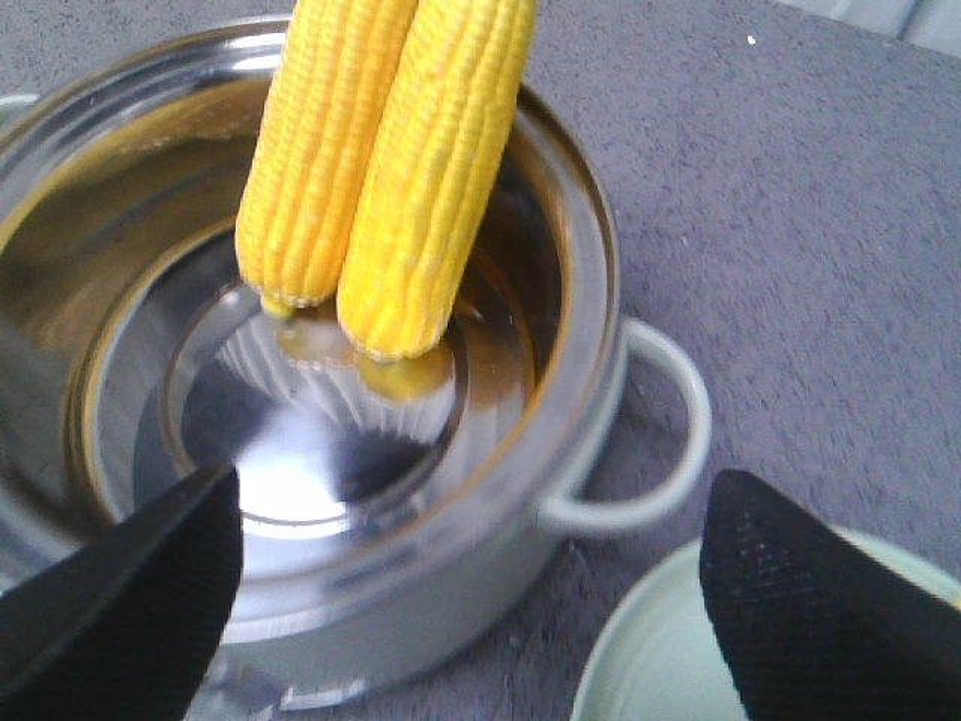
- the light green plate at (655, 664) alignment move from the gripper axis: 7.1 centimetres right / 16.0 centimetres down
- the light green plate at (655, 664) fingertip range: 21.8 centimetres
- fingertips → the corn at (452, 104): 17.2 centimetres
